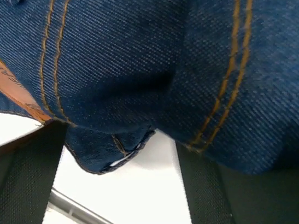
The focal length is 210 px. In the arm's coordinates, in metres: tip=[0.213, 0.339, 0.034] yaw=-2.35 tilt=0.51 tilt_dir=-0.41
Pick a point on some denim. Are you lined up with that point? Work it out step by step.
Denim: pixel (118, 70)
Spot straight below the gripper: (119, 120)
Gap right in the image ≈ 0.015 m
Gap up in the image ≈ 0.054 m
Image right, in the arm's axes = (cos(yaw), sin(yaw)) = (cos(-2.35), sin(-2.35)) = (-0.703, -0.711)
Image up, in the arm's axes = (-sin(yaw), cos(yaw)) = (0.711, -0.703)
Move = gap right × image right + gap up × image up = 0.015 × (-0.703, -0.711) + 0.054 × (0.711, -0.703) = (0.028, -0.049) m
Goal = tip + move = (0.213, 0.339) + (0.028, -0.049) = (0.241, 0.290) m
Length of the move = √(0.028² + (-0.049)²) = 0.056 m
Lined up (within 0.02 m)? 0.056 ≥ 0.02, so no
